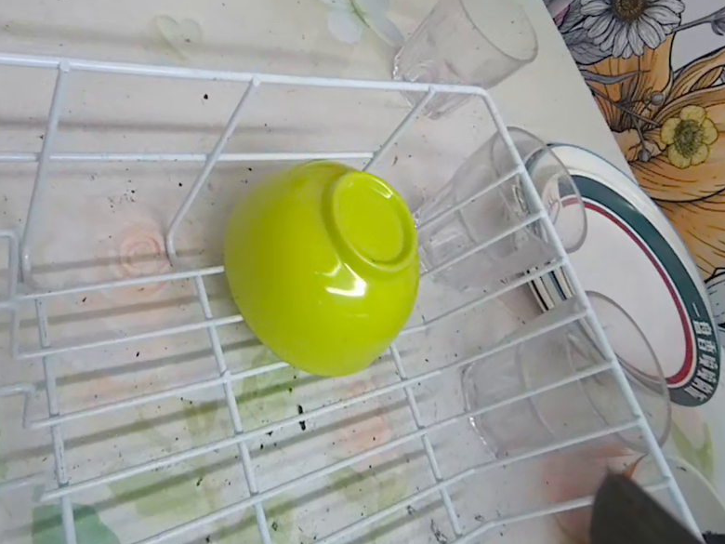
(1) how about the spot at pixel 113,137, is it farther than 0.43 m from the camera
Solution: no
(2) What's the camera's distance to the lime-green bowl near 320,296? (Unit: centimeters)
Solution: approximately 29.7 cm
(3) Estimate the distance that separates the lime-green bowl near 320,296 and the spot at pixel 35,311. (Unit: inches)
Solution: approximately 5.2 in
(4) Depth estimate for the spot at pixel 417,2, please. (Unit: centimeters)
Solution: approximately 58.6 cm
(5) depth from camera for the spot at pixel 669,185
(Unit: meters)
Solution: approximately 0.761 m
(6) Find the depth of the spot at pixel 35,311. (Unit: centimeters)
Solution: approximately 28.2 cm
